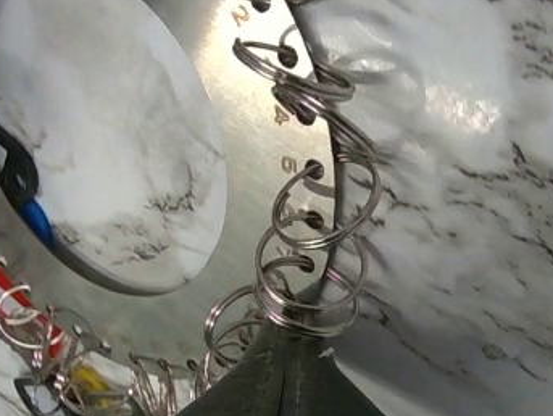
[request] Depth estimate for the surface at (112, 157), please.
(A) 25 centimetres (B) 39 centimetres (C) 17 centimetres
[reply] (C) 17 centimetres
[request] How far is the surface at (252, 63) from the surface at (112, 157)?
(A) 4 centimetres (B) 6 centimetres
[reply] (B) 6 centimetres
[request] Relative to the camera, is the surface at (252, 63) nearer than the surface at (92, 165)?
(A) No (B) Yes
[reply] (B) Yes
